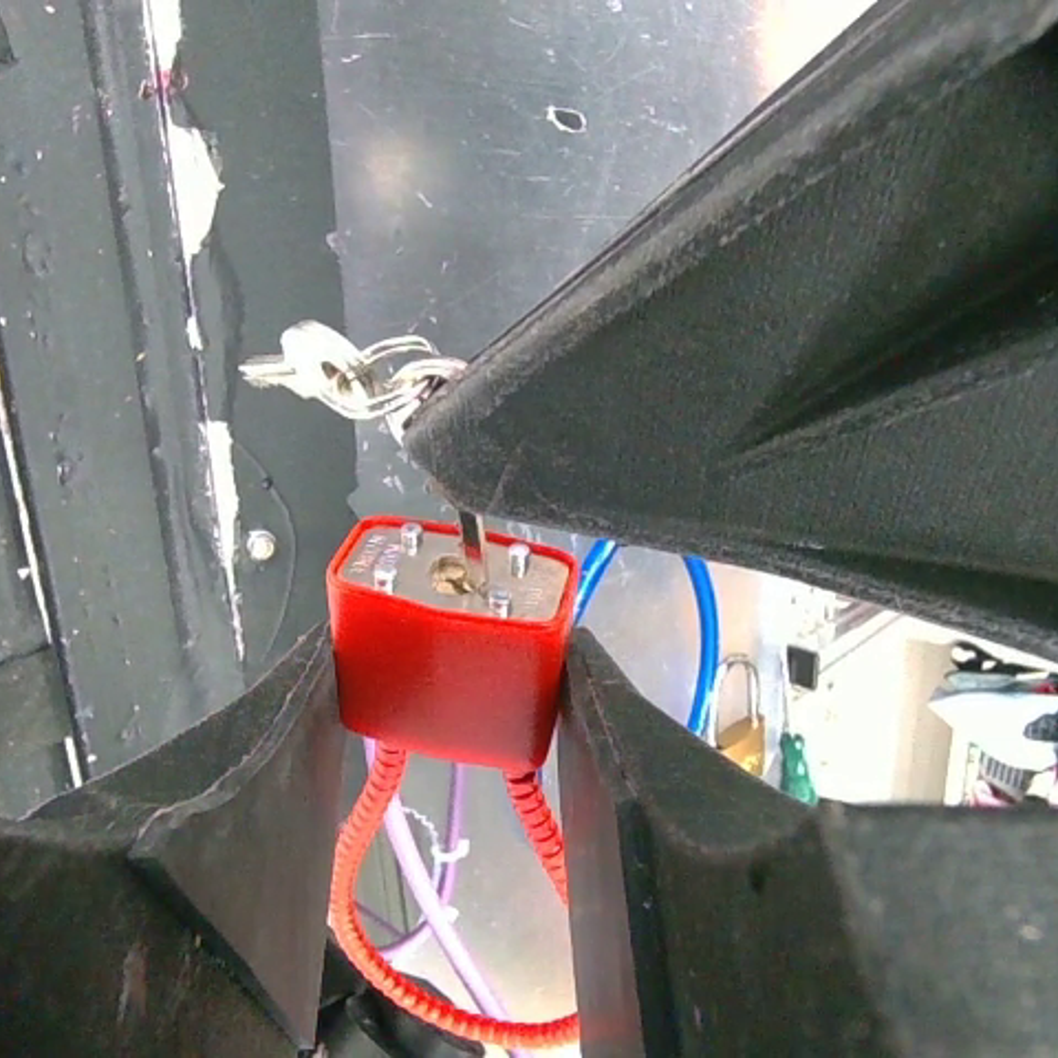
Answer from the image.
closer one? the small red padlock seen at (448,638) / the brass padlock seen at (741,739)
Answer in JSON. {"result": "small red padlock"}
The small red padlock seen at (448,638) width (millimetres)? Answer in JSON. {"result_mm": 32}
